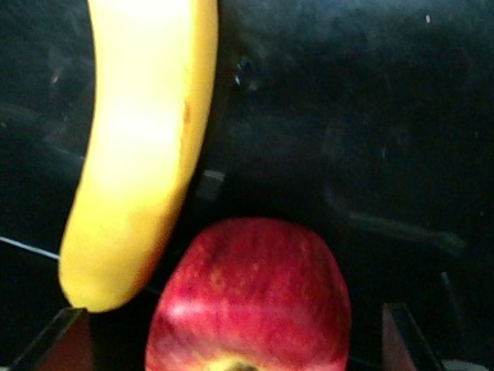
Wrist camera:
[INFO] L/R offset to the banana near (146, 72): left 2.5 cm
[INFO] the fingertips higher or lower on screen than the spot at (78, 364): higher
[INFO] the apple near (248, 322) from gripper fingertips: 2.4 cm
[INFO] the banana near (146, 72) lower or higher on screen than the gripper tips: higher
